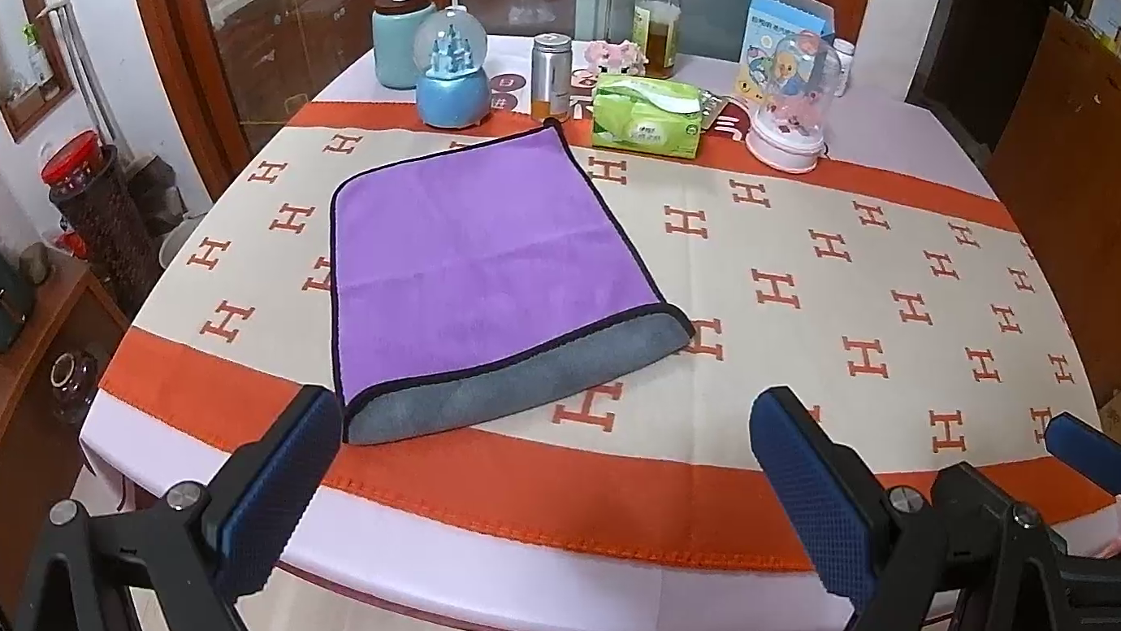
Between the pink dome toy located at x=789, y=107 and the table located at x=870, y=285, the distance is 24.5 cm.
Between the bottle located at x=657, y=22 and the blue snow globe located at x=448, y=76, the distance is 33.8 cm.
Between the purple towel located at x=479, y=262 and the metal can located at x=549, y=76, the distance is 28.1 cm.
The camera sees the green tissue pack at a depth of 57.4 cm.
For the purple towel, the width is 29.5 cm.
